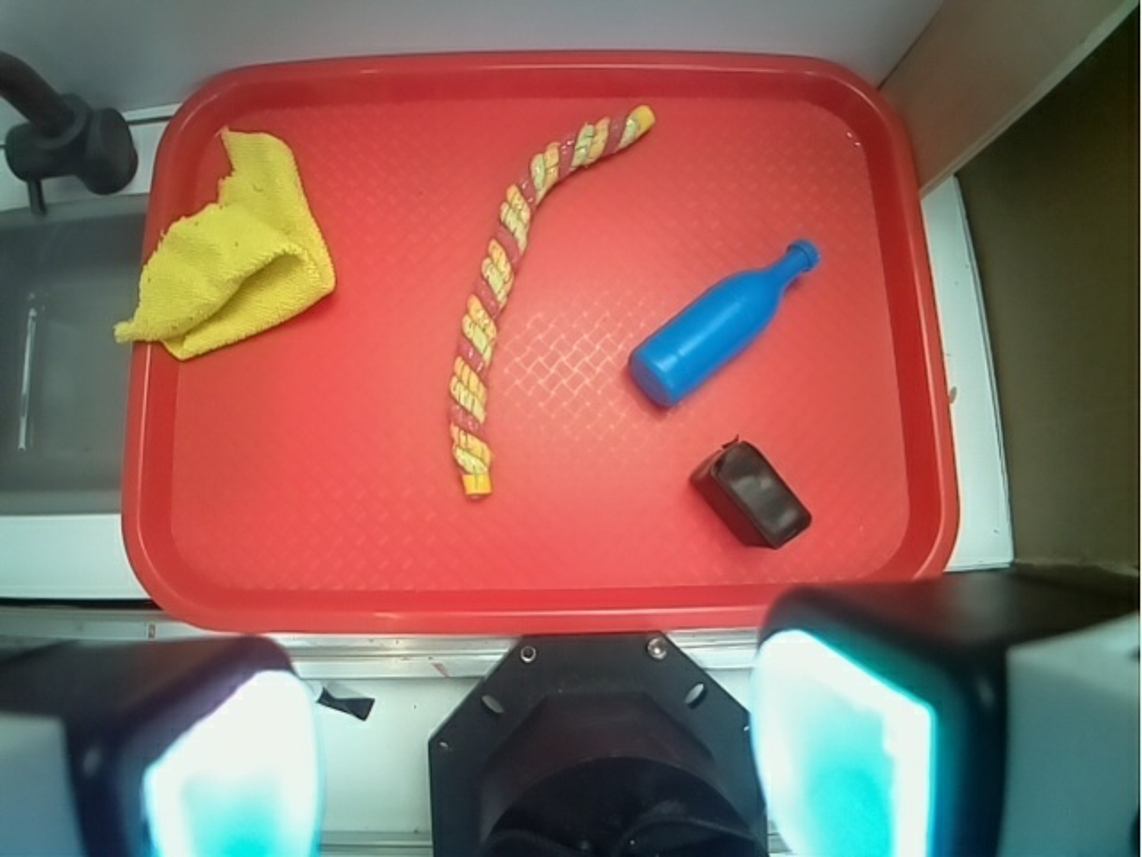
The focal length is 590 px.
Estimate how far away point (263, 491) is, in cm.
28.6
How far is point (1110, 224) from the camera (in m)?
0.24
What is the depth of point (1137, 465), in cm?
23.4
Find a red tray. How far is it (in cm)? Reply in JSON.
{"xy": [295, 500], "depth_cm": 28.5}
